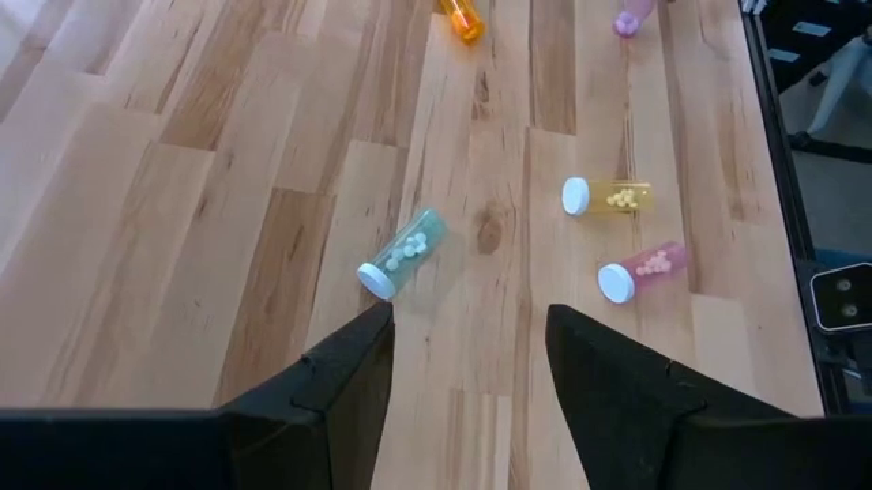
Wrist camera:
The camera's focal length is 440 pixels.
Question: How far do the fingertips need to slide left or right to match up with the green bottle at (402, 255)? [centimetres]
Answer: left 3.4cm

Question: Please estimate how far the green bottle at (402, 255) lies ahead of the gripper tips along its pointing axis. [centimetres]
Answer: 16.7cm

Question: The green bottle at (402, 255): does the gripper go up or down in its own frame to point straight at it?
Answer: down

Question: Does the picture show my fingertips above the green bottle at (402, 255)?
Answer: no

